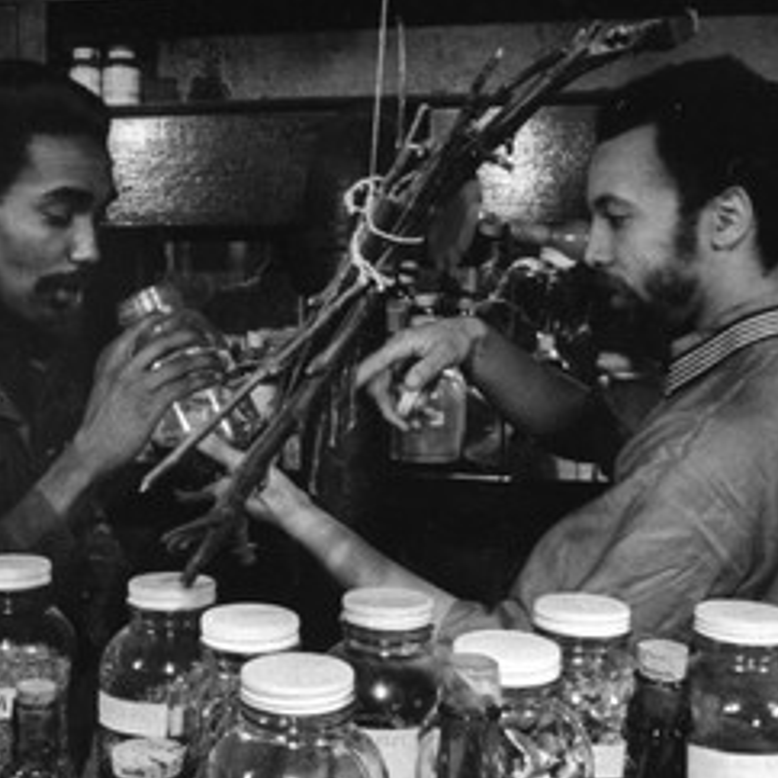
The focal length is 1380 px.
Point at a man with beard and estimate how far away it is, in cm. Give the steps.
Position in the image: (721, 387)
Opposite edges: (638, 631), (747, 72)
Apparent size = √((747 − 638)² + (631 − 72)²) = 570 px
Physical size ≈ 55.0 cm
Depth = focal length × physical size / apparent size = 1380 × 55.0 / 570 = 133.2 cm
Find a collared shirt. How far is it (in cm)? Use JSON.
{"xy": [731, 496], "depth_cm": 125.7}
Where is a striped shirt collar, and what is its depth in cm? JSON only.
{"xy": [741, 339], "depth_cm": 134.8}
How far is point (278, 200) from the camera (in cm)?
188.5
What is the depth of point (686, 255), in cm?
139.7
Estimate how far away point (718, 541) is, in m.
1.25
